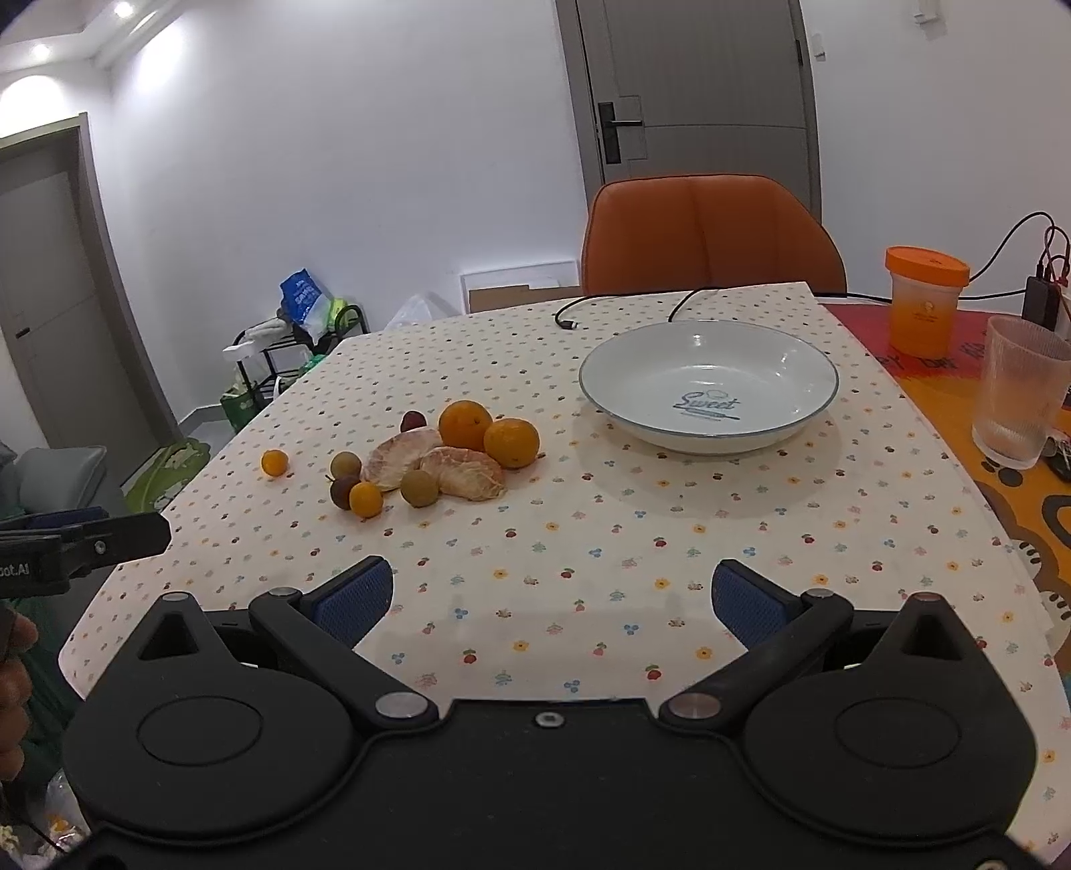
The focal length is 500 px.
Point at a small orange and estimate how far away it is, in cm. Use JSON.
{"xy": [511, 442], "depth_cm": 35.1}
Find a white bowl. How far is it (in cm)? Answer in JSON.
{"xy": [704, 388], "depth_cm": 41.7}
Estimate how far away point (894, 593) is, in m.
0.21
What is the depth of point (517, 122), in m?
1.55
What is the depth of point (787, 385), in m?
0.39
